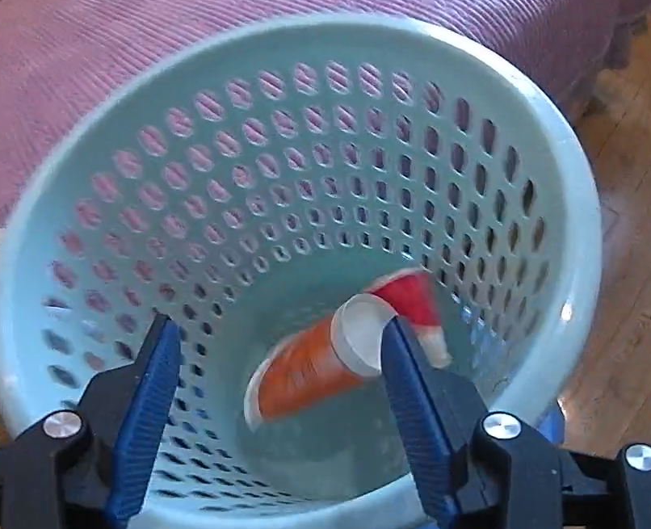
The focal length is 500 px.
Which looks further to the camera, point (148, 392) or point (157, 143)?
point (157, 143)

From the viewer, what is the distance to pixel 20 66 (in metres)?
0.728

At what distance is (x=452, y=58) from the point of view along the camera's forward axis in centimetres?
22.2

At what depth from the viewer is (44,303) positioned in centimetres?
21.5

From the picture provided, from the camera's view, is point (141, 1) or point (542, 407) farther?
point (141, 1)

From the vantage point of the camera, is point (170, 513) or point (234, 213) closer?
point (170, 513)

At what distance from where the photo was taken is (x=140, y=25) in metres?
0.678

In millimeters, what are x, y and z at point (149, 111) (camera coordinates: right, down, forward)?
(-104, -90, 272)

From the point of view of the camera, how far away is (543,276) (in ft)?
0.588

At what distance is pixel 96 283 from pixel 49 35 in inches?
31.29

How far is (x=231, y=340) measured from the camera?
1.176 ft

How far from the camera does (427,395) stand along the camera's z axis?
0.311ft

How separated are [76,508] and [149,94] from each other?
0.255m

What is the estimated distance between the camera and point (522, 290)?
0.703ft

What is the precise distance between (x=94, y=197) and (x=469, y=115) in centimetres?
20.8

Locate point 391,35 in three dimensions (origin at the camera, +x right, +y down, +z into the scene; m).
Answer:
(0.036, -0.118, 0.239)

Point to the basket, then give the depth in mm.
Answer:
(577,204), 161 mm
